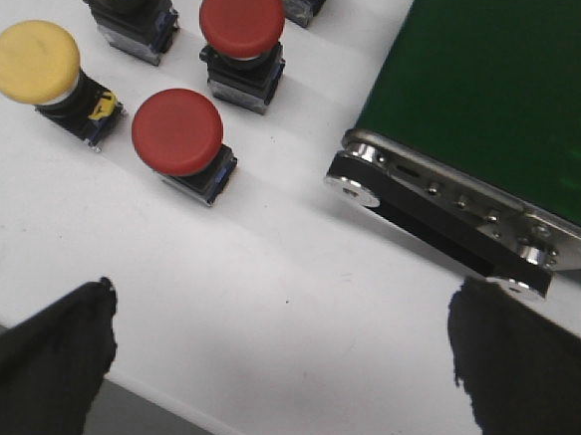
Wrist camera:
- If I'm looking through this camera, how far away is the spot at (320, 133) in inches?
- 11 inches.
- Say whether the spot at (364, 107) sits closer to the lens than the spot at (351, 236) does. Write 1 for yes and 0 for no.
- 1
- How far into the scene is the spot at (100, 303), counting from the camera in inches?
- 4 inches.
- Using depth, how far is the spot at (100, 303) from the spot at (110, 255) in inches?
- 7 inches.
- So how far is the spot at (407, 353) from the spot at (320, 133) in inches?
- 5 inches.
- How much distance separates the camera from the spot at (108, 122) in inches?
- 10 inches.
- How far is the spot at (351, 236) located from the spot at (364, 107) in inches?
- 3 inches.
